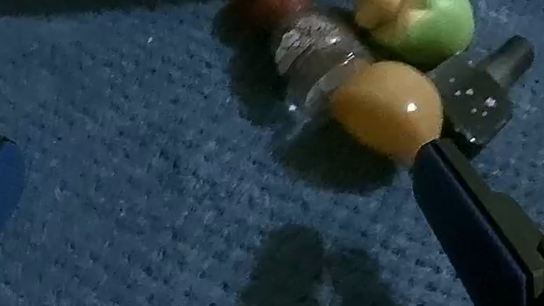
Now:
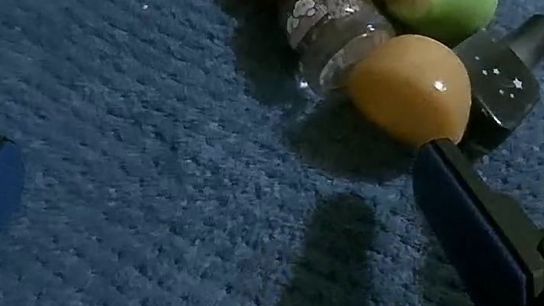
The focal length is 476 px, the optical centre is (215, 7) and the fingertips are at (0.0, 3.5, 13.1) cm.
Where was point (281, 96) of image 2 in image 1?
[271, 118]
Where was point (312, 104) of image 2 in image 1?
[299, 125]
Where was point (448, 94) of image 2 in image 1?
[420, 116]
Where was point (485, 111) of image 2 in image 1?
[458, 129]
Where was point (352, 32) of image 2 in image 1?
[333, 60]
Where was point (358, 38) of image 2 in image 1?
[340, 65]
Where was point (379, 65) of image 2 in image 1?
[358, 90]
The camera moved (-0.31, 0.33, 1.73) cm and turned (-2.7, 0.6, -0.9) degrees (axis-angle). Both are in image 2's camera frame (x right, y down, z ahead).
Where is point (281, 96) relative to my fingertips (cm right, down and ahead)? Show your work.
In image 1: (271, 118)
Lens distortion: small
Corrected for the turn = (271, 118) rotated by (2.7, -0.6, 0.9) degrees = (264, 95)
Parallax in x = 264 - 281 = -17 px
Pixels from centre = 264 - 215 = 49 px
Depth = (focal length * move right - pixels from centre * move ahead) / parallax = (476 * (-0.31) - 49 * 1.73) / (-17) = (-147.56 - 84.77) / (-17) = -232.33 / (-17) = 13.7 cm
Right of the camera = (x - centre x) * depth / focal length = (281 - 215) * 13.7 / 476 = 1.9 cm
Down from the camera = (y - centre y) * depth / focal length = (96 - 7) * 13.7 / 476 = 2.6 cm
From the fingertips = (right, down, depth) - fingertips = (1.9, 2.6, 13.7) - (0.0, 3.5, 13.1) = (1.9, -0.9, 0.6) cm
Between the fingers? maybe
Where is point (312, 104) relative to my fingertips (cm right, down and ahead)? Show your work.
In image 1: (299, 125)
Lens distortion: small
Corrected for the turn = (299, 125) rotated by (2.7, -0.6, 0.9) degrees = (291, 103)
Parallax in x = 291 - 312 = -21 px
Pixels from centre = 291 - 215 = 76 px
Depth = (focal length * move right - pixels from centre * move ahead) / parallax = (476 * (-0.31) - 76 * 1.73) / (-21) = (-147.56 - 131.48) / (-21) = -279.04 / (-21) = 13.3 cm
Right of the camera = (x - centre x) * depth / focal length = (312 - 215) * 13.3 / 476 = 2.7 cm
Down from the camera = (y - centre y) * depth / focal length = (104 - 7) * 13.3 / 476 = 2.7 cm
From the fingertips = (right, down, depth) - fingertips = (2.7, 2.7, 13.3) - (0.0, 3.5, 13.1) = (2.7, -0.8, 0.2) cm
Between the fingers? maybe
